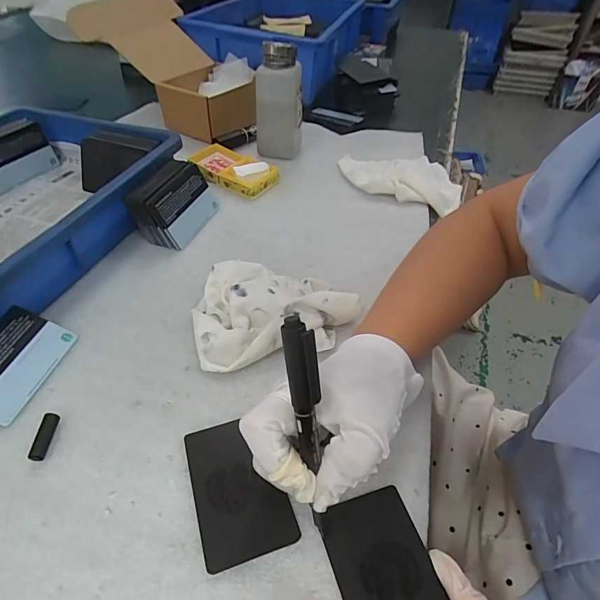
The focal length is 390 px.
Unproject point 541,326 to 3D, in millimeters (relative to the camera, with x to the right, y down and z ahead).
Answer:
(821, 96, 1355)

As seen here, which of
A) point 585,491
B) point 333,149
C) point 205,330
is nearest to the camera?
point 585,491

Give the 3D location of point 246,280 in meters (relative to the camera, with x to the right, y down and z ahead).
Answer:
(-0.047, -0.015, 0.336)

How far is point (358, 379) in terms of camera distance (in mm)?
216

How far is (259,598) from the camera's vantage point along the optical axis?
0.649 feet

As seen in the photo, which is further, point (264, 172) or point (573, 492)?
point (264, 172)

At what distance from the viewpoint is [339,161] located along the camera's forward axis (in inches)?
21.07

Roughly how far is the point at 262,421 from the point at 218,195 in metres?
0.334

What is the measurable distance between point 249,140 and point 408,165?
222 mm

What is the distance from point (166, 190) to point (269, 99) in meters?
0.202

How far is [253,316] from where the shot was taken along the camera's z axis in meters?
0.312

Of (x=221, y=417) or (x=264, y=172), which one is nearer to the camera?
(x=221, y=417)

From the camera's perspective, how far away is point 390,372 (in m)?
0.237

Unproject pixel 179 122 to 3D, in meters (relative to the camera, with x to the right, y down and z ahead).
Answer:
(-0.184, -0.269, 0.611)

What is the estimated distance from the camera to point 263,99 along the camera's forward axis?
0.499 m

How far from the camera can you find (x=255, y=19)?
0.887 m

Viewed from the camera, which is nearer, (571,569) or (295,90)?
(571,569)

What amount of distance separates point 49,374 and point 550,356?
1.422m

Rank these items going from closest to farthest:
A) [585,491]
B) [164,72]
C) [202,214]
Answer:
[585,491] < [202,214] < [164,72]

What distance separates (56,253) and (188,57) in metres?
0.446

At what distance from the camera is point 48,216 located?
0.420 meters

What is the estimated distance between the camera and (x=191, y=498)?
233 mm
